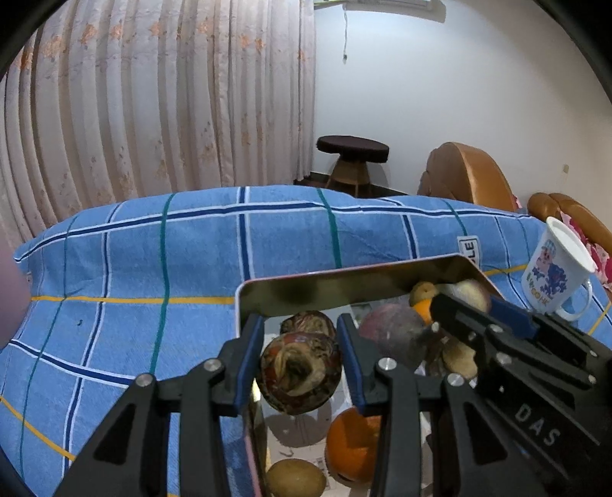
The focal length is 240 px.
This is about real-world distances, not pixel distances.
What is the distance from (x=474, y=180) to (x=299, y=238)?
43.13 inches

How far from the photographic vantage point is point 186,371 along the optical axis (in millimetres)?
138

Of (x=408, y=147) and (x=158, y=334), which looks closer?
(x=158, y=334)

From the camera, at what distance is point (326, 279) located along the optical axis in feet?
0.517

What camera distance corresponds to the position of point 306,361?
0.092 meters

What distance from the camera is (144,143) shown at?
770 mm

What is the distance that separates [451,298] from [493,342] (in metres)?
0.043

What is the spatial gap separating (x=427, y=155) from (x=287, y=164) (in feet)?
4.470

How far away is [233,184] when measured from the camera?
1351mm

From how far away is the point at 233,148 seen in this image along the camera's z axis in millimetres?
1276

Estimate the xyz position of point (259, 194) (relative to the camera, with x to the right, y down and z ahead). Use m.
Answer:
(-0.037, -0.062, 0.209)

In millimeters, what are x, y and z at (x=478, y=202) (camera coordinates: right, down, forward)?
(789, -260, 782)

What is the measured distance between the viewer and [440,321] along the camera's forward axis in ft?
0.360

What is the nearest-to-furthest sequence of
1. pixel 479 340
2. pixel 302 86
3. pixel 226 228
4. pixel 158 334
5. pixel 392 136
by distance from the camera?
pixel 479 340, pixel 158 334, pixel 226 228, pixel 302 86, pixel 392 136

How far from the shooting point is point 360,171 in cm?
178.0

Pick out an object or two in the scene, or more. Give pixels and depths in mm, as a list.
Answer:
- gripped brown mottled fruit (299, 373): 89 mm
- metal tray (344, 285): 167 mm

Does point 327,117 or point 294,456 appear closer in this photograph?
point 294,456

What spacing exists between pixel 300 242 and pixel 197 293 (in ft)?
0.323
